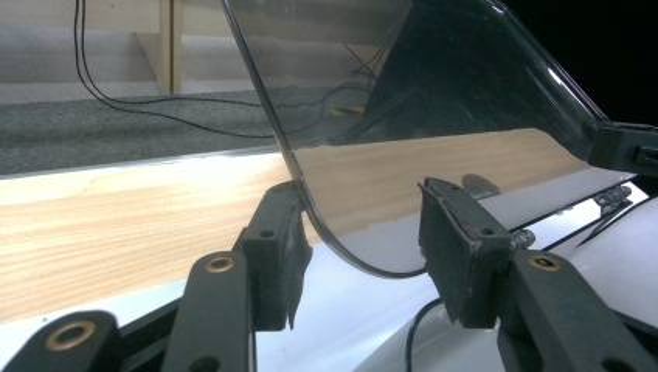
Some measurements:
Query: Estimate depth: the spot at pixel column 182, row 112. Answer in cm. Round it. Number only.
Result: 125
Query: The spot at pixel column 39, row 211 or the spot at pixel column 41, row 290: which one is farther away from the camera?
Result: spot at pixel column 39, row 211
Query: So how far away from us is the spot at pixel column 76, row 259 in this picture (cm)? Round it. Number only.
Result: 17
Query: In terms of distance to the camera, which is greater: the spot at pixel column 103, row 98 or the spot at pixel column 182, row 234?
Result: spot at pixel column 103, row 98
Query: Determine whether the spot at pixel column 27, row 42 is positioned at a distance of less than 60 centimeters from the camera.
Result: No.
